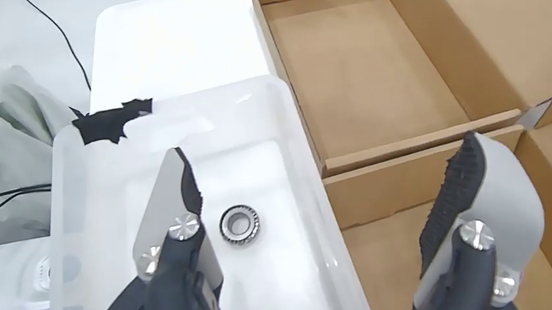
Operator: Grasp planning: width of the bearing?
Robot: Edge to edge, the bearing spans 1.5 inches.
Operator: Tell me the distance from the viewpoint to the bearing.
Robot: The estimated depth of the bearing from the camera is 12.1 inches.
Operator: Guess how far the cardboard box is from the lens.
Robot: Relative to the camera, the cardboard box sits at a depth of 11.1 inches.
